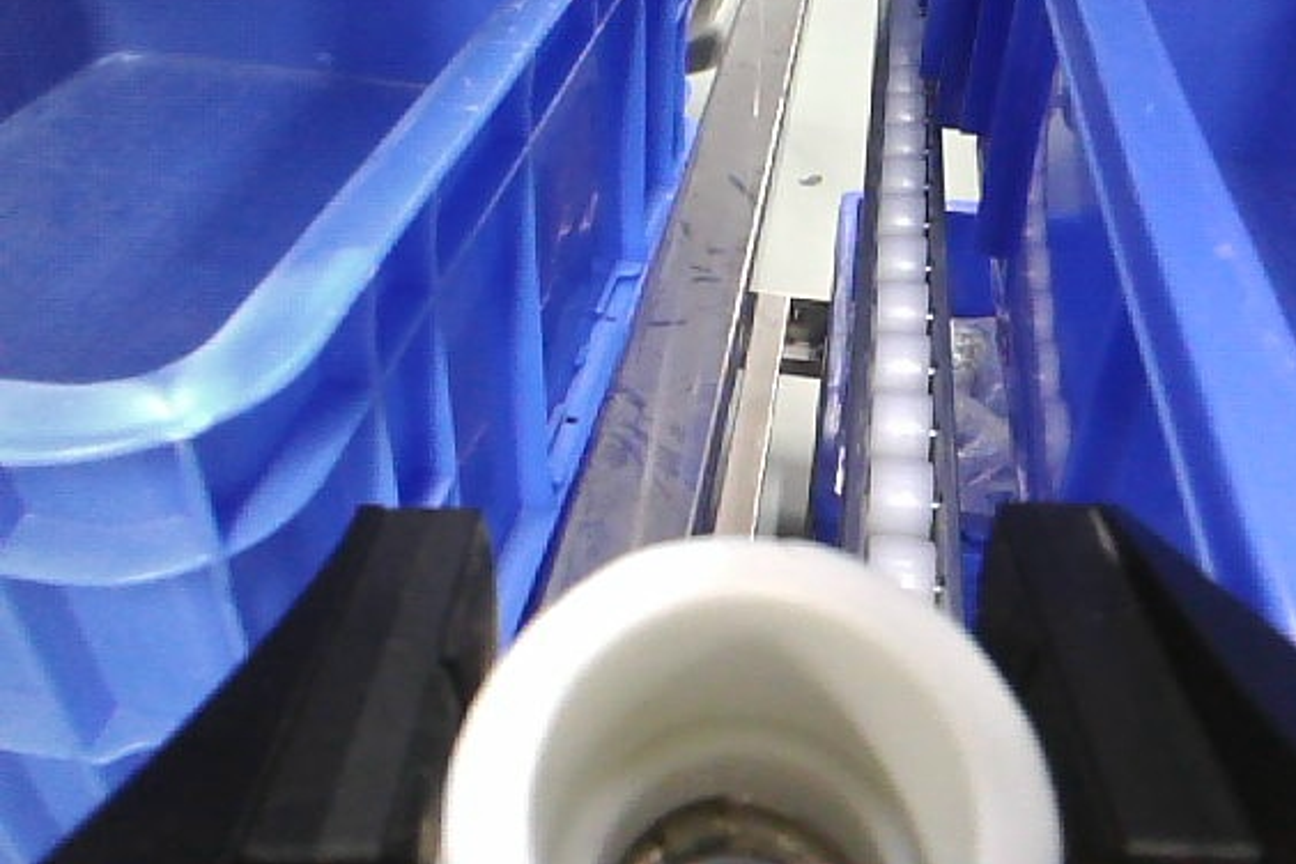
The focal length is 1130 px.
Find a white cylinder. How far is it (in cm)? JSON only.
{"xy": [718, 669], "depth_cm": 9.7}
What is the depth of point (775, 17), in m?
0.678
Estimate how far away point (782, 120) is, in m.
0.575
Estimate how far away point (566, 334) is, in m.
0.376
